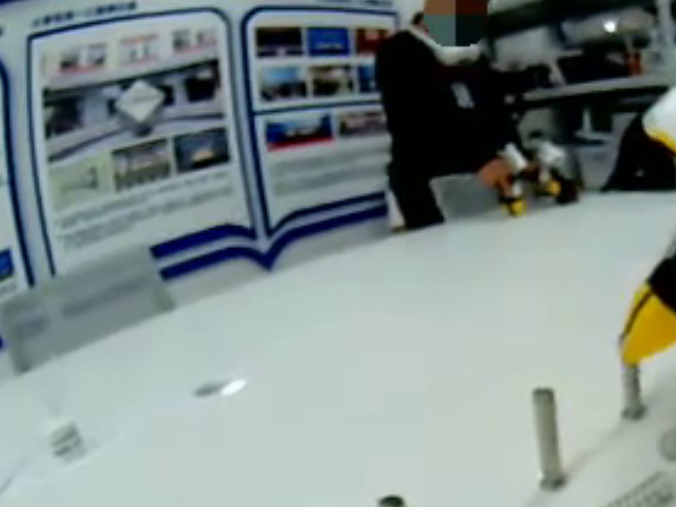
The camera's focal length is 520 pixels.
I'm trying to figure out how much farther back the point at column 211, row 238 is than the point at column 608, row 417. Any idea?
About 2.0 m
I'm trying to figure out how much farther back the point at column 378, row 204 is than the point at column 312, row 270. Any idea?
About 1.7 m
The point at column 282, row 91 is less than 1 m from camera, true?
No
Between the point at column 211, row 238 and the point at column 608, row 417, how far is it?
About 2.2 m
